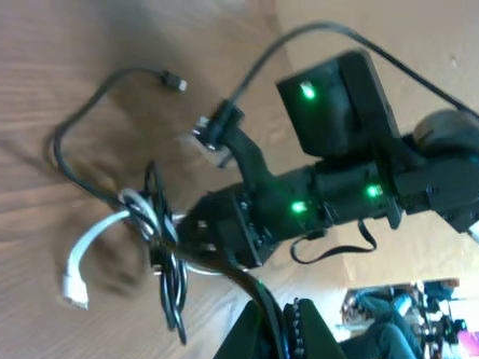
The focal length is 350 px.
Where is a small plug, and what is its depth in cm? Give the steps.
Position in the image: (74, 285)
Edge pixels: (76, 277), (76, 306)
Span in pixels = 306 − 277 = 29 px
Actual span ≈ 2.3 cm
Distance = focal length × actual span / span in pixels = 350 × 2.3 / 29 = 27.8 cm
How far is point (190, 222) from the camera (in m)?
0.290
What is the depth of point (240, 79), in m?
0.628
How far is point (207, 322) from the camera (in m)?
0.417
